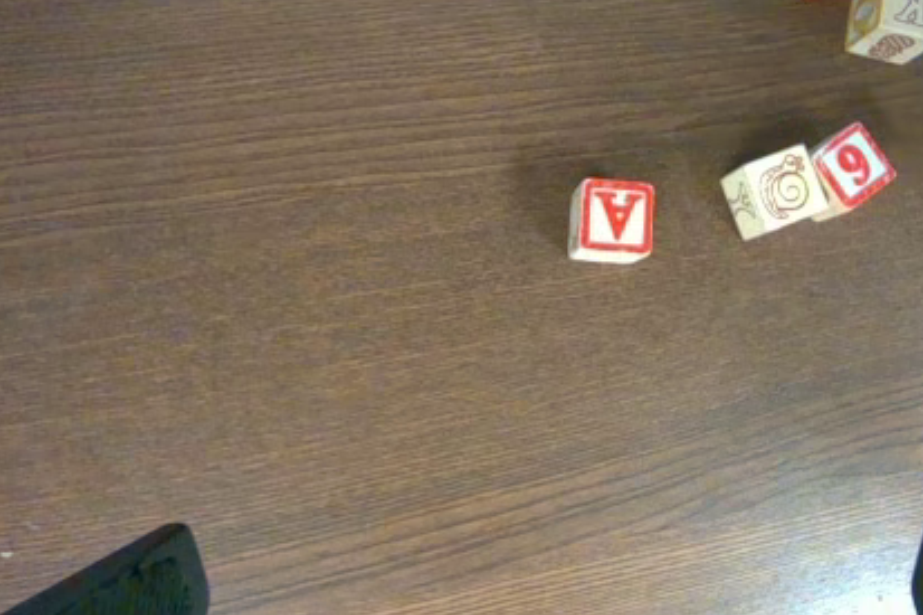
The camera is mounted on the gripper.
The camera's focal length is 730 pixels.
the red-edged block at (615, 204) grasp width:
33 mm
